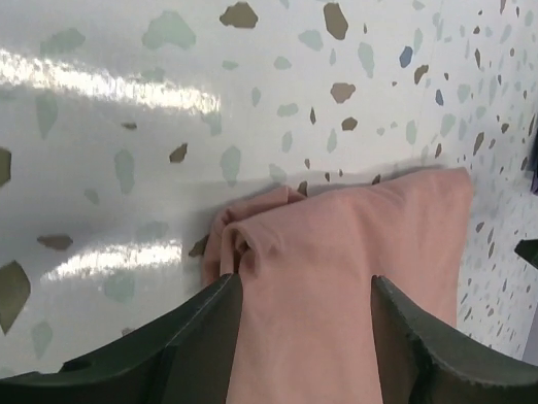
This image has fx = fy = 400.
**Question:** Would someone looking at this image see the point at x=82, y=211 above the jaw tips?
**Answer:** yes

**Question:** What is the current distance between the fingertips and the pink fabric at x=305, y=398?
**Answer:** ~122 millimetres

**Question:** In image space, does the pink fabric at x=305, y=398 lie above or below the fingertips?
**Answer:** below

